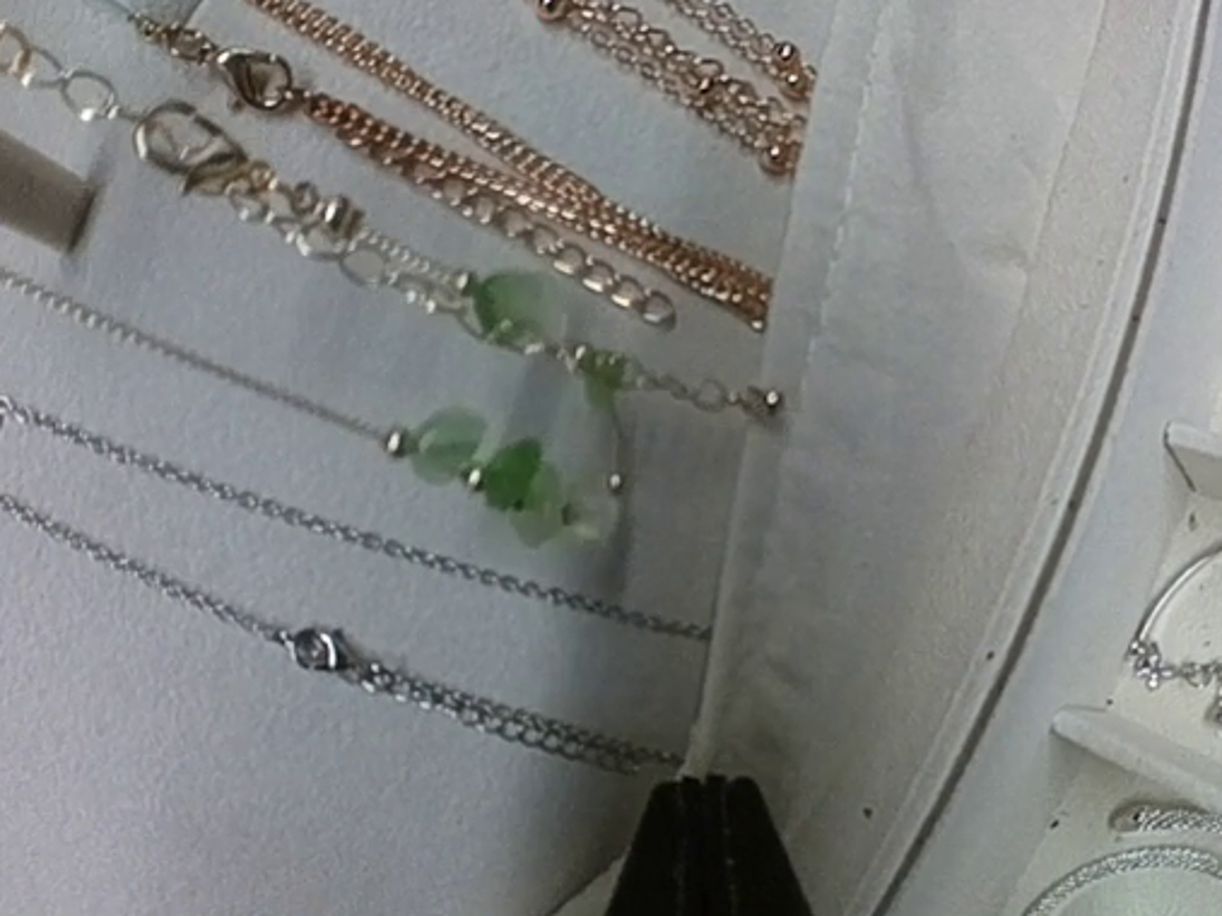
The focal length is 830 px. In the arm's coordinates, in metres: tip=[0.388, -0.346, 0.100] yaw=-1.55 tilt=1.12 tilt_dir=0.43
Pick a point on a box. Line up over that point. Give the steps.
Box: pixel (1032, 208)
Where the gripper would land: (820, 812)
Offset right in the image ≈ 0.052 m
Offset up in the image ≈ 0.084 m
Image right, in the arm's axes = (cos(yaw), sin(yaw)) = (cos(-1.55), sin(-1.55)) = (0.021, -1.000)
Image up, in the arm's axes = (-sin(yaw), cos(yaw)) = (1.000, 0.021)
Move = offset right × image right + offset up × image up = 0.052 × (0.021, -1.000) + 0.084 × (1.000, 0.021) = (0.085, -0.050) m
Target = tip + move = (0.388, -0.346) + (0.085, -0.050) = (0.473, -0.396) m
Distance to move = √(0.085² + (-0.050)²) = 0.099 m
Lined up before the move (within 0.02 m)? 0.099 ≥ 0.02, so no
